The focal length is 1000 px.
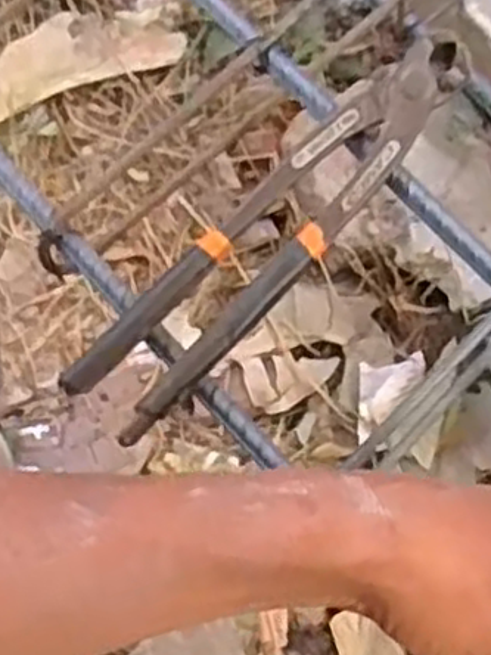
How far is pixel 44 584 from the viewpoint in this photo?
0.287 meters

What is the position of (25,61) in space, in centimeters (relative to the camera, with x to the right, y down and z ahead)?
(-13.5, -16.1, 65.6)

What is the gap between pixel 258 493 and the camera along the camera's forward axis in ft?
1.006

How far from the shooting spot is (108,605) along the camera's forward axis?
296mm

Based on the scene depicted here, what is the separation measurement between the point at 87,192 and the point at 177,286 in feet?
0.829

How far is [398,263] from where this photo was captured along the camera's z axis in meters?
0.586

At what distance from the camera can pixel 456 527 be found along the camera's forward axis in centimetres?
31.9

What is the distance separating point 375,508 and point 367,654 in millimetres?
256

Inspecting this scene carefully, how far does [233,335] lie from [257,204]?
57 mm

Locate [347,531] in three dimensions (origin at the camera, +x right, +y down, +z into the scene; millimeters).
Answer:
(31, 63, 303)

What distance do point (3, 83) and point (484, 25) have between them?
29.0cm

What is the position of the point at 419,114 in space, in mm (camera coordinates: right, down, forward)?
(76, -90, 447)

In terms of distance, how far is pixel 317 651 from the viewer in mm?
553

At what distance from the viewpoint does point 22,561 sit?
28.4 cm

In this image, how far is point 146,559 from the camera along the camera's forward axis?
29.5 cm

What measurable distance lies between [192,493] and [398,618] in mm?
81

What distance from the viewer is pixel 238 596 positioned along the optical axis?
0.308 m
